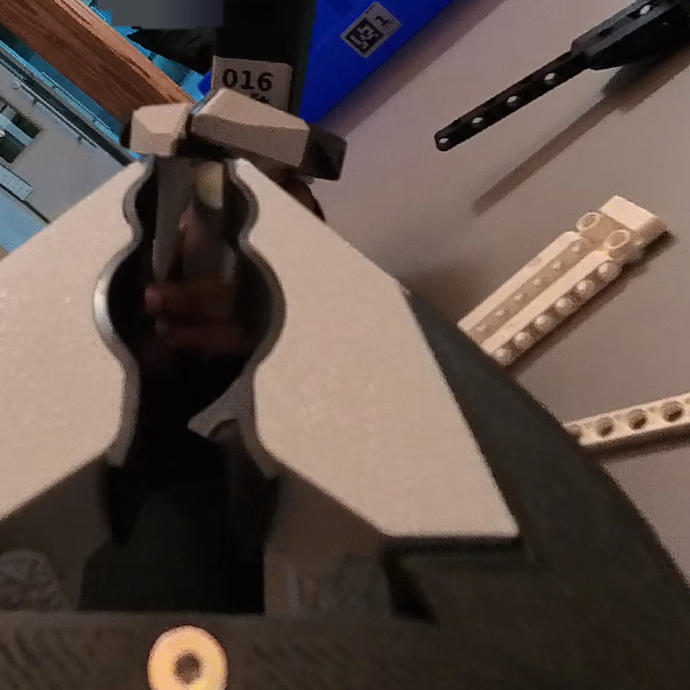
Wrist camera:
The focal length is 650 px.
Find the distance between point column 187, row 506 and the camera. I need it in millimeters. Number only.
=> 282
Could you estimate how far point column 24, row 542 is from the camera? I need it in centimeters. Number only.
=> 6.4
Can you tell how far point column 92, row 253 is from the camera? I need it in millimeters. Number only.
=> 94
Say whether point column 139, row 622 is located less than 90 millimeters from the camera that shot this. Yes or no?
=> yes
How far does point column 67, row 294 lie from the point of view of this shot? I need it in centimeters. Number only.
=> 8.7
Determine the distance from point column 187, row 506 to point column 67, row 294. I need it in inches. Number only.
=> 8.3
